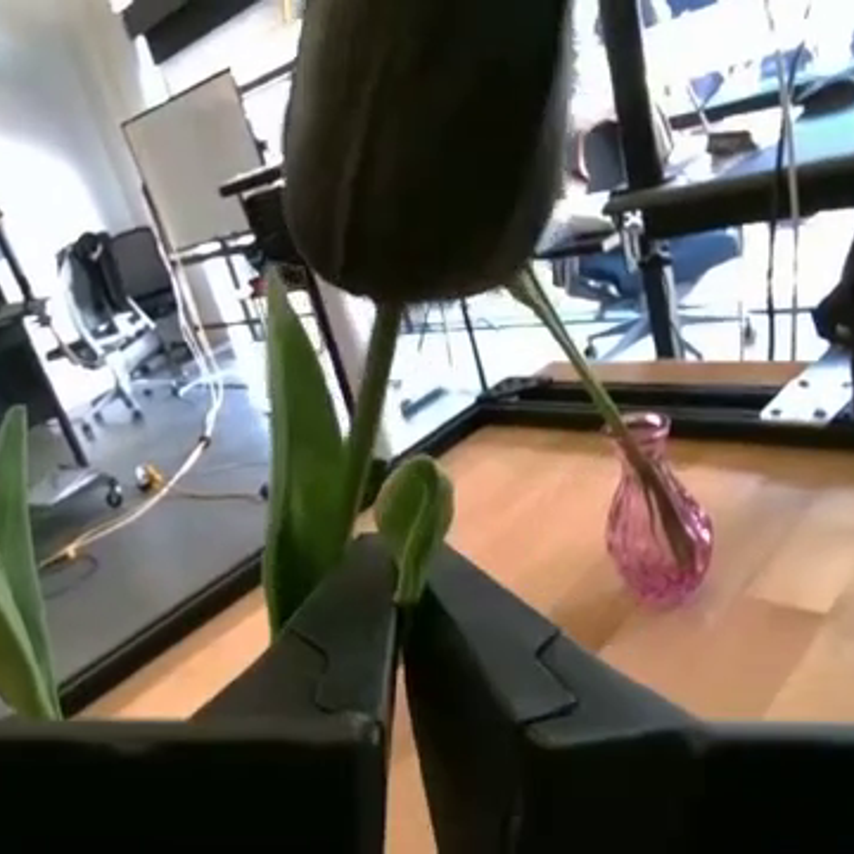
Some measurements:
Prompt: What's the distance from the claw tips to the black flower at (425, 143)?
Response: 5.9 centimeters

